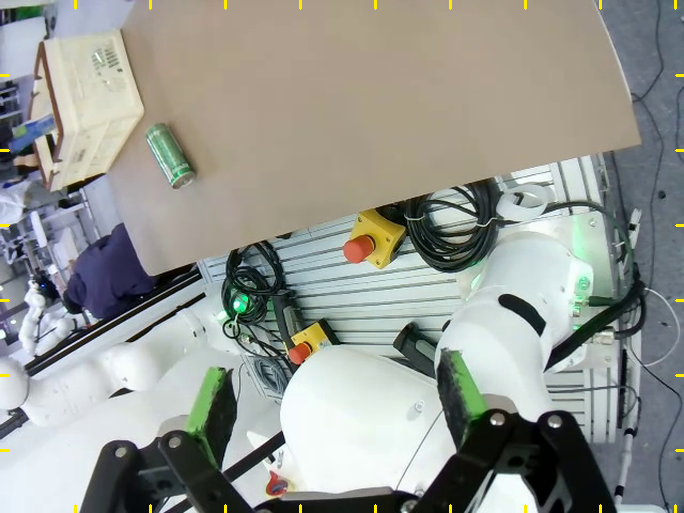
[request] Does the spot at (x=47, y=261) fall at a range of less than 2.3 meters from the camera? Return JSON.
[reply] {"estimate": false}
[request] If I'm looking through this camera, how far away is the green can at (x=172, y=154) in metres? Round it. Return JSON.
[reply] {"estimate_m": 0.66}
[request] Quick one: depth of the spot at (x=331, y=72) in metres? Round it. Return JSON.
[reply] {"estimate_m": 0.44}
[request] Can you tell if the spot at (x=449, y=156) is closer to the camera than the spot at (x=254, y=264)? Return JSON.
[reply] {"estimate": true}
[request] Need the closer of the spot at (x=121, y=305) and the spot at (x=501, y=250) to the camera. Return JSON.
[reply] {"estimate": "spot at (x=501, y=250)"}
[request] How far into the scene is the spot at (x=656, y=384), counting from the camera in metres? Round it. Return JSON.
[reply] {"estimate_m": 1.10}
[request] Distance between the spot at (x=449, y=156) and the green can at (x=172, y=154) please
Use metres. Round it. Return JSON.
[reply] {"estimate_m": 0.52}
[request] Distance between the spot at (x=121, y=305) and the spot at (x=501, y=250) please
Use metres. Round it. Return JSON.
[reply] {"estimate_m": 2.87}
